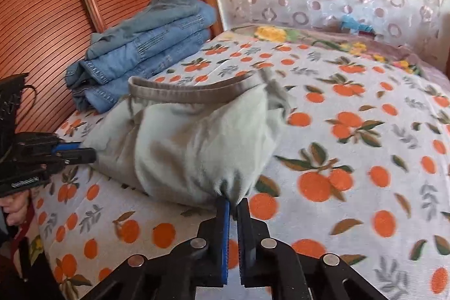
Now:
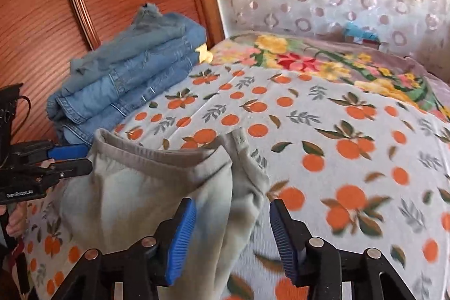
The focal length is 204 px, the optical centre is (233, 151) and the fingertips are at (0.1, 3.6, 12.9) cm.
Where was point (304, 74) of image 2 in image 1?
[303, 45]
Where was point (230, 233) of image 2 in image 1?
[265, 134]
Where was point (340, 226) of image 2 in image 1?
[345, 137]
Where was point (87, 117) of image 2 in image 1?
[110, 78]
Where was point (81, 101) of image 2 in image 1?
[106, 63]
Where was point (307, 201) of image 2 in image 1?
[314, 121]
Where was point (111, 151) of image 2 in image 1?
[146, 92]
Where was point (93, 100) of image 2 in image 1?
[117, 63]
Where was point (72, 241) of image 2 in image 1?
[92, 180]
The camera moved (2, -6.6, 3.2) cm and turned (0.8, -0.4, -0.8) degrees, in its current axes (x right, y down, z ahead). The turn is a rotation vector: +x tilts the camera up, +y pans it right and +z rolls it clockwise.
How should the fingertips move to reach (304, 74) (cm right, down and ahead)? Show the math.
In image 1: (303, 45)
Lens distortion: too large to triangulate
Depth by eye ≈ 28.1 cm
Right of the camera ≈ 10.7 cm
Down from the camera ≈ -11.6 cm
Offset = (right, down, depth) - fingertips = (10.7, -11.6, 28.1) - (0.1, 3.6, 12.9) = (10.6, -15.2, 15.2) cm
Would the fingertips close on that exact spot? no
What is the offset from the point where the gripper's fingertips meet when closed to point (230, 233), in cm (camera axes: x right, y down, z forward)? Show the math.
In image 1: (265, 134)
Lens distortion: small
With the camera's turn undone = (265, 134) rotated by (-0.8, 0.4, 0.8) degrees = (267, 137)
Shift in y = 137 - 233 = -96 px
Pixels from centre = 137 - 151 = -14 px
Depth = (focal length * move down - pixels from centre * move ahead) / shift = (204 * (-6.6) - (-14) * 3.2) / (-96) = (-1346.4 - (-44.8)) / (-96) = -1301.6 / (-96) = 13.6 cm
Right of the camera ≈ -0.2 cm
Down from the camera ≈ 5.9 cm
Offset = (right, down, depth) - fingertips = (-0.2, 5.9, 13.6) - (0.1, 3.6, 12.9) = (-0.3, 2.3, 0.7) cm
Would the fingertips close on that exact spot? no
